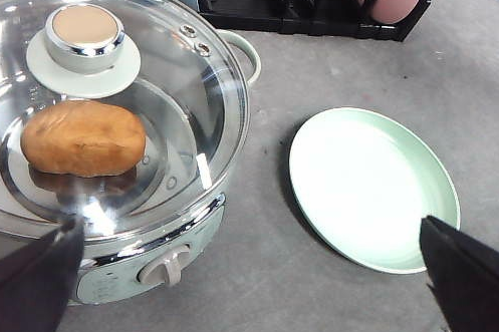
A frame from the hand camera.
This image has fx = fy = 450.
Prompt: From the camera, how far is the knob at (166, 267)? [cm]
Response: About 31.0cm.

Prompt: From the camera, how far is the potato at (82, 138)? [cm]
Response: About 35.0cm.

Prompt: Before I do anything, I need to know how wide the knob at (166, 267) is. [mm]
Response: roughly 36mm

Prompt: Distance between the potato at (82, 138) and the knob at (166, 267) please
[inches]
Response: It comes to 4.7in.

